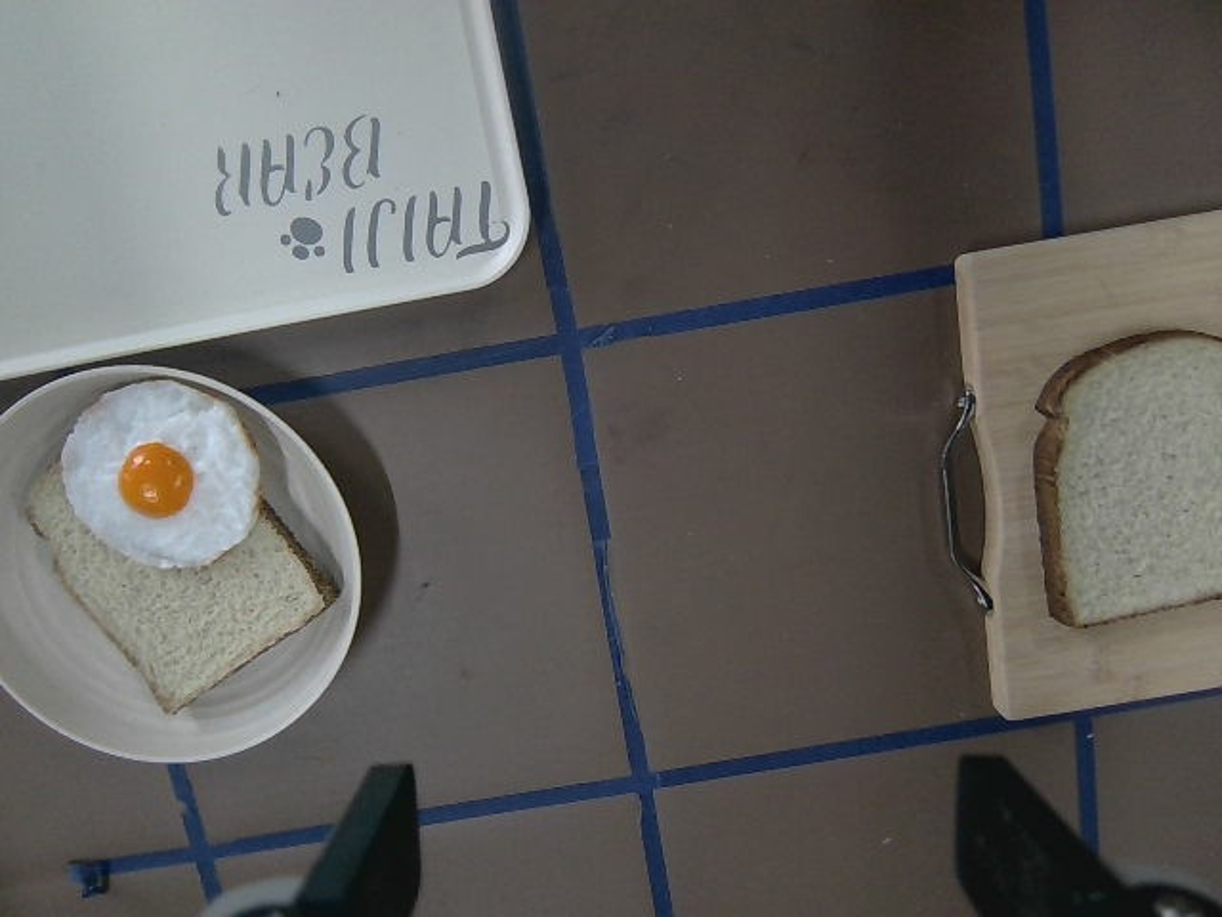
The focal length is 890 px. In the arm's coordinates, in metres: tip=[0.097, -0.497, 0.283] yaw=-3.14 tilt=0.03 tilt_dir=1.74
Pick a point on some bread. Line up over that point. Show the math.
Bread: pixel (1131, 438)
Going straight down, the gripper lands at: (637, 494)
Gap right in the picture ≈ 0.231 m
Gap up in the picture ≈ 0.027 m
Picture right, in the arm's axes = (cos(yaw), sin(yaw)) = (cos(-3.14), sin(-3.14)) = (-1.000, -0.002)
Picture up, in the arm's axes = (-sin(yaw), cos(yaw)) = (0.002, -1.000)
Move = gap right · picture right + gap up · picture up = 0.231 · (-1.000, -0.002) + 0.027 · (0.002, -1.000) = (-0.231, -0.027) m
Goal = tip + move = (0.097, -0.497) + (-0.231, -0.027) = (-0.134, -0.524) m
Distance to move = √((-0.231)² + (-0.027)²) = 0.233 m
Lined up before moving (within 0.02 m)? 0.233 ≥ 0.02, so no
